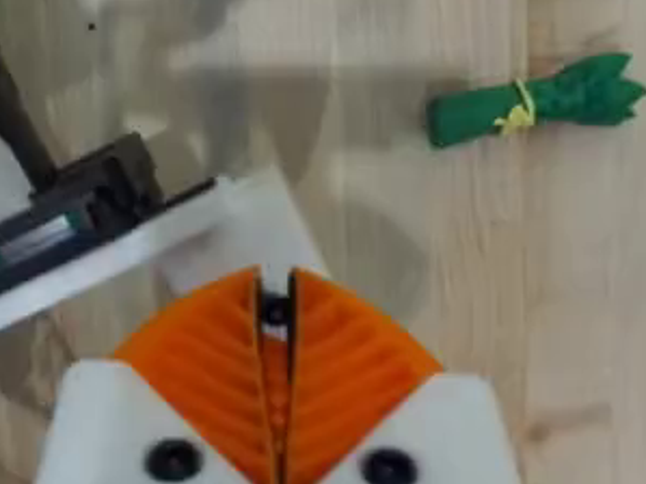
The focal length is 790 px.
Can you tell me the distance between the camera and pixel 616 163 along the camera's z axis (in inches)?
16.12

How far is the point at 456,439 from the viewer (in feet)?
0.428

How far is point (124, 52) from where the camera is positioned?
0.374 meters

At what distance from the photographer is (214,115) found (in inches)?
15.13

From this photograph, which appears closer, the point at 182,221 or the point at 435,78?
the point at 182,221

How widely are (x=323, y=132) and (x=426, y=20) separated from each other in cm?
7.2

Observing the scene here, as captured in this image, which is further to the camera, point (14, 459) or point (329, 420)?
point (14, 459)

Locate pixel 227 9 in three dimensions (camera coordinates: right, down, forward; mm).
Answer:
(-46, -110, 376)

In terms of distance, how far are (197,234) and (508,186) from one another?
24.2 cm

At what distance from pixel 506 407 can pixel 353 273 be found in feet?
0.367

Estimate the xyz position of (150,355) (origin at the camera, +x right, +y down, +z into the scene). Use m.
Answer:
(-0.033, 0.022, 0.148)

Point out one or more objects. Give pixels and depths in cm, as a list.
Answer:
- white holder (223, 227): 20.3 cm
- green vegetable (534, 104): 37.8 cm

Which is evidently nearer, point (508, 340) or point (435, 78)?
point (435, 78)

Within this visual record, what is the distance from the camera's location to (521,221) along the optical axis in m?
0.410

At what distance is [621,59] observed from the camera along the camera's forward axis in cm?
38.4

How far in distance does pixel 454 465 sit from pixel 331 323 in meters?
0.045

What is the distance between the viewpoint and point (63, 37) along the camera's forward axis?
370mm

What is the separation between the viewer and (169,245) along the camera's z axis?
0.198 metres
